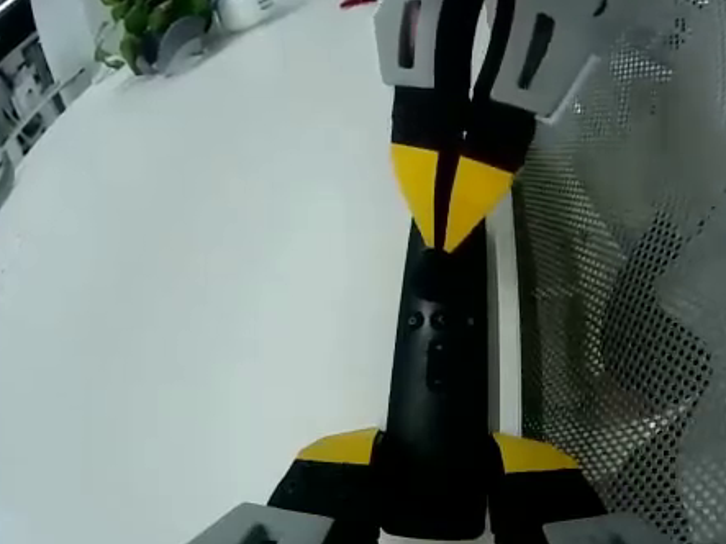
> Give me the direct distance from the white table at (194, 299) to the slim black remote at (441, 349). Report lengths in mm. Number only.
140
> camera to the white table at (194, 299) longer than camera to the slim black remote at (441, 349)?
yes
> Verify: the spot at pixel (225, 346) has smaller depth from the camera than the spot at pixel (228, 480).
no
> how much further is the spot at pixel (367, 130) than the spot at pixel (623, 516) from the cam
Report lengths in mm. Number only.
197
> Depth-wise, the spot at pixel (561, 541) or the spot at pixel (707, 287): which comes first?
spot at pixel (561, 541)
> In this picture, how far from the camera is the spot at pixel (492, 318), in mm? Number only.
147
